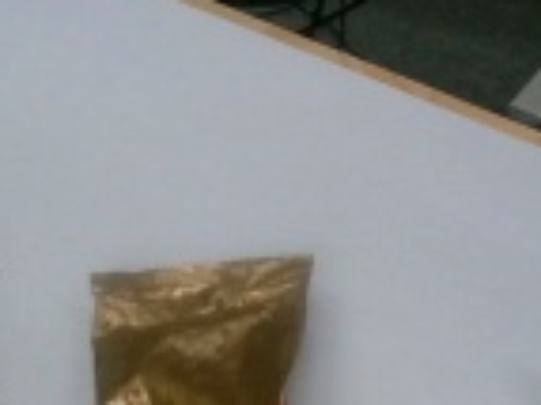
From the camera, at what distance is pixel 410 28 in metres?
1.748

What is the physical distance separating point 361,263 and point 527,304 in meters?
0.078

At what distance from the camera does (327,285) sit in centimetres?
37.9

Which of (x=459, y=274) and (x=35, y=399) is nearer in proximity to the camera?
(x=35, y=399)

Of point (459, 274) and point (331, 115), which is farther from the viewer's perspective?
point (331, 115)

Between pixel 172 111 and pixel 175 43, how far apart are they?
69 millimetres

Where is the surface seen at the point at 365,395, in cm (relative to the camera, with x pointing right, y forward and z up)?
(3.9, 33.7, -8.0)

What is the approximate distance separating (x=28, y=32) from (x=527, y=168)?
0.308m

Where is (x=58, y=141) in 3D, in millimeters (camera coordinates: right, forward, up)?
(-114, 439, 32)

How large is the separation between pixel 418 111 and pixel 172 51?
0.500ft

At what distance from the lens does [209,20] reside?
0.535 meters

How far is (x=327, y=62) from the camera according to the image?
0.508 meters

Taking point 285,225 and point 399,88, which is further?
point 399,88

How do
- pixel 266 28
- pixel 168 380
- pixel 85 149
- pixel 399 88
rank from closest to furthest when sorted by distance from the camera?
pixel 168 380
pixel 85 149
pixel 399 88
pixel 266 28

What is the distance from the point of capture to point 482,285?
1.263 feet

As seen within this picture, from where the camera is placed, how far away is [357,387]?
33.8cm

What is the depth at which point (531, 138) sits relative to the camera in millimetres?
483

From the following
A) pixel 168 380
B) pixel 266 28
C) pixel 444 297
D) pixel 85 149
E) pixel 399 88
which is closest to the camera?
pixel 168 380

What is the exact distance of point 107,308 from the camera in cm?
33.6

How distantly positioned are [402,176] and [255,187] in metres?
0.079

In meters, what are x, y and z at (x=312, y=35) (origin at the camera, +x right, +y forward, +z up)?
(0.083, 1.708, 0.338)

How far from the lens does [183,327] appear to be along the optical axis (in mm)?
323

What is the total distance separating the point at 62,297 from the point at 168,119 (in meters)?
0.136
